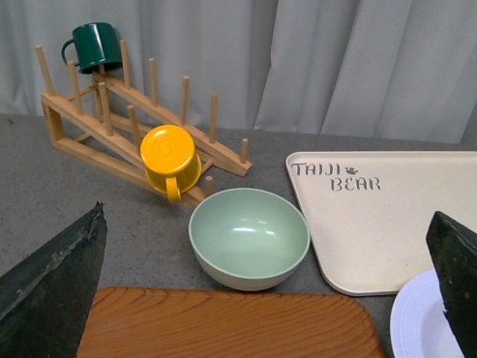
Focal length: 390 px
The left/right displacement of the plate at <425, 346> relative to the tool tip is eighteen centimetres to the right.
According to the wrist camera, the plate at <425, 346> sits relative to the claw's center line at twenty-seven centimetres down.
